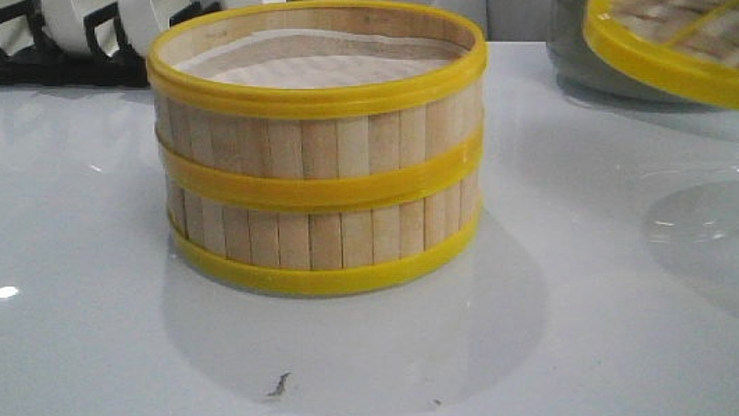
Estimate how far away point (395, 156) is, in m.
0.38
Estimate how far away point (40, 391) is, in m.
0.34
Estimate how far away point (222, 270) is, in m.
0.41
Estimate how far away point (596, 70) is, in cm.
69.2
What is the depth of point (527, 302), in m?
0.40
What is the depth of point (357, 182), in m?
0.37
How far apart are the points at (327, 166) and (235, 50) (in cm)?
19.9
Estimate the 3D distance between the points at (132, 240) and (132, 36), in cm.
34.8
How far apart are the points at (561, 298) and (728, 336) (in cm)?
8.9
